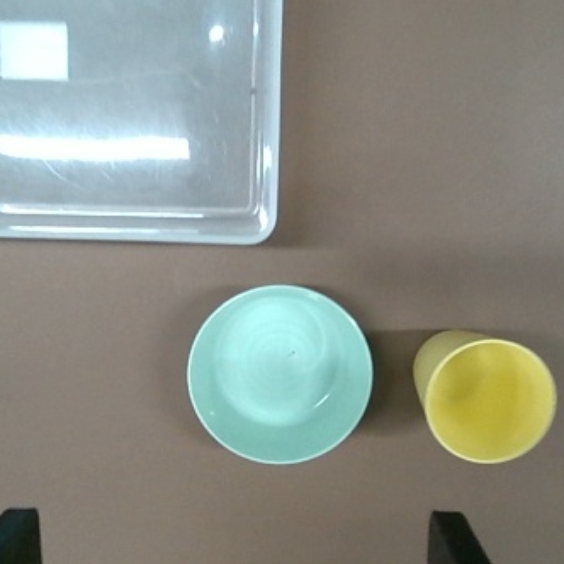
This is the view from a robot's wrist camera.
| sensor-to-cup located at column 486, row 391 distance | 44.1 cm |
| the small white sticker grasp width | 4.4 cm |
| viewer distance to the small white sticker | 43.1 cm |
